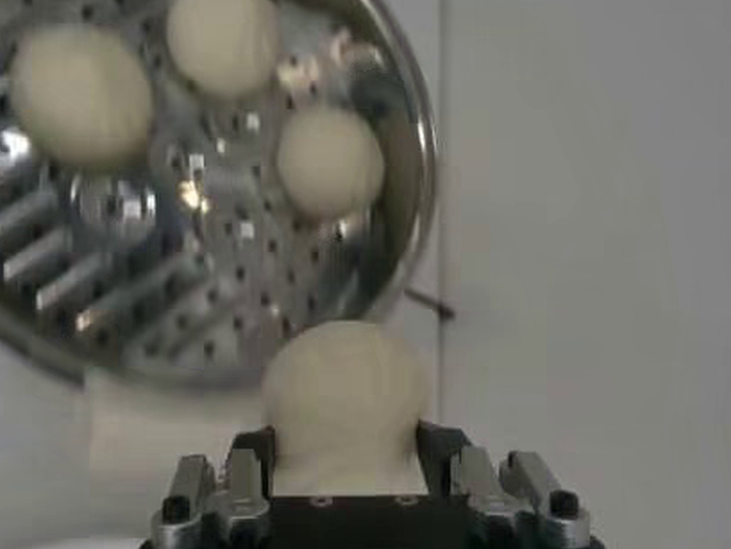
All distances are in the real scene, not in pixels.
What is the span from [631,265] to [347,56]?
0.44m

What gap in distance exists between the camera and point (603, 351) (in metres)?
0.64

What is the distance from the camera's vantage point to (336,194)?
396 millimetres

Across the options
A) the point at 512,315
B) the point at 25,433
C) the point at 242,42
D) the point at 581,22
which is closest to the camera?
the point at 242,42

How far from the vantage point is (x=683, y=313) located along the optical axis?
721mm

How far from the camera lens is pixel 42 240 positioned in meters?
0.32

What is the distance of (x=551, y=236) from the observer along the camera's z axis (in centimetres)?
64.6

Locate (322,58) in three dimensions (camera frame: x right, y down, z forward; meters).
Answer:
(-0.031, -0.149, 0.413)

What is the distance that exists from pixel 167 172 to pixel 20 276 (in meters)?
0.11

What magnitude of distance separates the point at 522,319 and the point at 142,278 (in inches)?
15.51

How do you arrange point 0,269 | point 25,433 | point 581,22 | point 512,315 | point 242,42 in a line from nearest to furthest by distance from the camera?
1. point 0,269
2. point 242,42
3. point 25,433
4. point 512,315
5. point 581,22

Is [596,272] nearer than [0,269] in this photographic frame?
No

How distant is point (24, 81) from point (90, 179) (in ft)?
0.20

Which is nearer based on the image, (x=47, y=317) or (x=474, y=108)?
(x=47, y=317)

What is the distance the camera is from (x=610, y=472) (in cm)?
62.0

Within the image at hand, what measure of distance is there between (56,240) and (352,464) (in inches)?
8.68

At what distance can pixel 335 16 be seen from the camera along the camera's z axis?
0.40 m

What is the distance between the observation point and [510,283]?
1.987 feet

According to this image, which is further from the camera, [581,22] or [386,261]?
[581,22]

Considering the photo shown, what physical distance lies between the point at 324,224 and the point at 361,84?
0.10m

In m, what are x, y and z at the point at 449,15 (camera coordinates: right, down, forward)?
(0.097, -0.305, 0.718)

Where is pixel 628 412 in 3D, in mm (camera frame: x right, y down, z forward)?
(282, 149, 648)

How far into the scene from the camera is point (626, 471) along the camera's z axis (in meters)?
0.63
